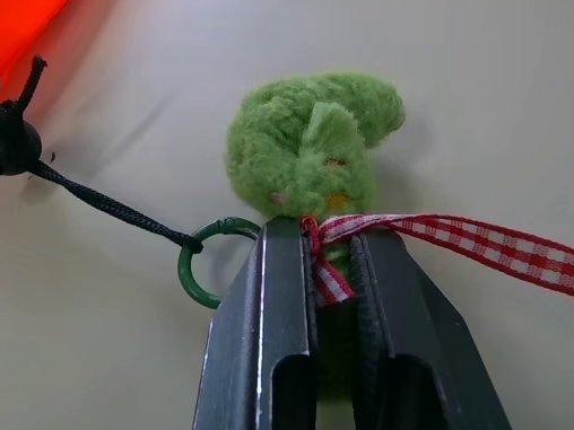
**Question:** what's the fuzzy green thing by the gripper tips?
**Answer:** it looks like a small plush toy.

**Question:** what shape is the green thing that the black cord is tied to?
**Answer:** it's a round ring.

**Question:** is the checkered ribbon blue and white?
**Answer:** no, it's red and white

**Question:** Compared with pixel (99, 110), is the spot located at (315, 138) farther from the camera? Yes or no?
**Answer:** no

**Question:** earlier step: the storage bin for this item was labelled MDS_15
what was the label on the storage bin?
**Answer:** it was MDS_15

